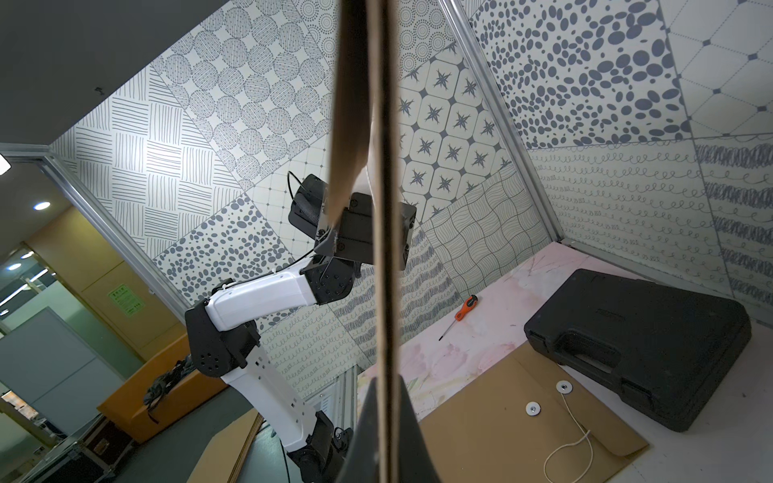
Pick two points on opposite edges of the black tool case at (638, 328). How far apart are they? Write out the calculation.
Actual size ≈ 18.5 cm
Endpoints: (605, 386), (664, 285)
Size in the image = sqrt((664 - 605)^2 + (386 - 285)^2) = 117 px
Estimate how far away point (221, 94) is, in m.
0.660
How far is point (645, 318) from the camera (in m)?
0.418
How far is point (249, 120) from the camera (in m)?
0.679
